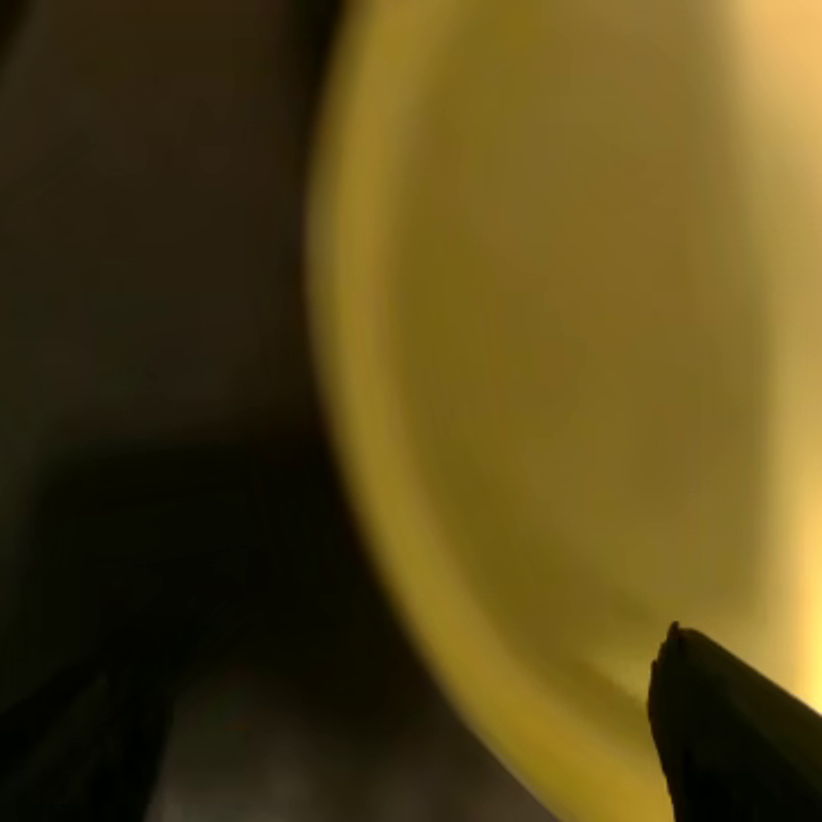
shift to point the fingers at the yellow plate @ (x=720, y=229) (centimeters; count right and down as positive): [5.1, -4.7]
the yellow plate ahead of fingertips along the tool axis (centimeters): 4.6
